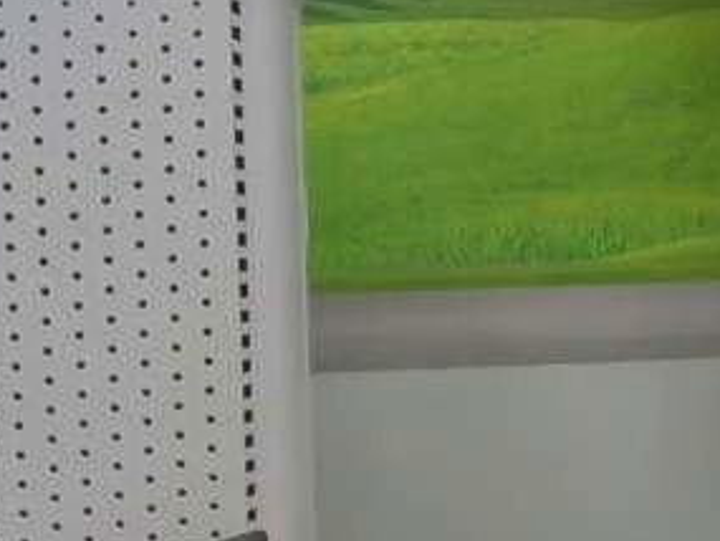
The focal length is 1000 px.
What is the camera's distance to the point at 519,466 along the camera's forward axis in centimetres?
107.9

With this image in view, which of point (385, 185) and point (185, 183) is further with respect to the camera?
point (385, 185)

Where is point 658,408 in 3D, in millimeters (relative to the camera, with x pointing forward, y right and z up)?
(1077, 331, -153)

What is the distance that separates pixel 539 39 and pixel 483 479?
18.89 inches

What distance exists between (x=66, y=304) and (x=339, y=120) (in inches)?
22.38

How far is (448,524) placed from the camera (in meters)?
1.082

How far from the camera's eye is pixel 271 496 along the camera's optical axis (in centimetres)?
56.1

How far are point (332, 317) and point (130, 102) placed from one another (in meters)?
0.554

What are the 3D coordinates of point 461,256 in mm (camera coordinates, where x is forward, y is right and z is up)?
(1074, 110, 14)

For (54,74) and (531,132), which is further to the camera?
(531,132)

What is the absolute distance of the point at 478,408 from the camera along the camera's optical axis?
3.537 ft

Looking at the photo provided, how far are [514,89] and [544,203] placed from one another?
0.412 ft

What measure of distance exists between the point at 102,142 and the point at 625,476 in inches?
29.33

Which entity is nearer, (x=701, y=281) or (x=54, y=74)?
(x=54, y=74)

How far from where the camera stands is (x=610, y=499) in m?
1.079

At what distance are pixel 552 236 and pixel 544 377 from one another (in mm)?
155

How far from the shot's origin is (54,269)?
1.796 ft

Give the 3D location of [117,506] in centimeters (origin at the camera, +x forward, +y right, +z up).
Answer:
(54.9, -13.1, -12.9)

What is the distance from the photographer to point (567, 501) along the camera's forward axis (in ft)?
3.543

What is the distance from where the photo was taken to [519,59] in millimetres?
1069

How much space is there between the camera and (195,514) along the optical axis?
1.804 feet
